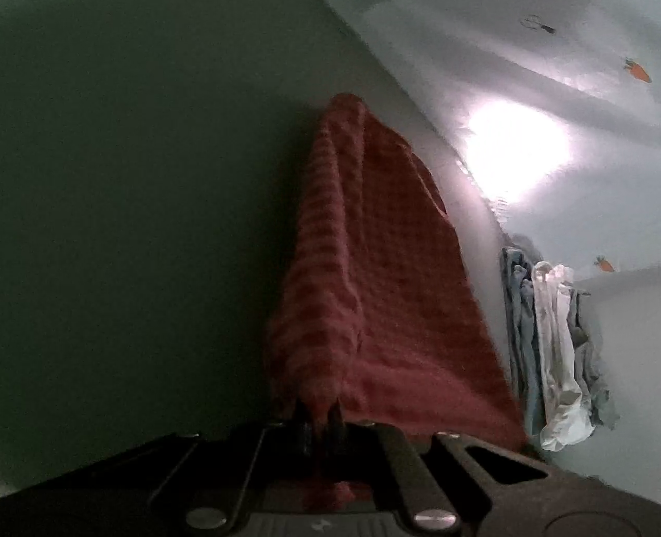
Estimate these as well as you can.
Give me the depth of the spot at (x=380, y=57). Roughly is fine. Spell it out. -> sixty-two centimetres
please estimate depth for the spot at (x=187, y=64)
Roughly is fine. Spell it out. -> thirty-one centimetres
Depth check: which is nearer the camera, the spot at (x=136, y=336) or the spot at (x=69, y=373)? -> the spot at (x=69, y=373)
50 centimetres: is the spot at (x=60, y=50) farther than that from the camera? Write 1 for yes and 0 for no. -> 0
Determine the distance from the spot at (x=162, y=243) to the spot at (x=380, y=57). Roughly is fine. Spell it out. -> fifty-six centimetres
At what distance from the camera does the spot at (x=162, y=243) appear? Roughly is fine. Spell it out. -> twenty-five centimetres
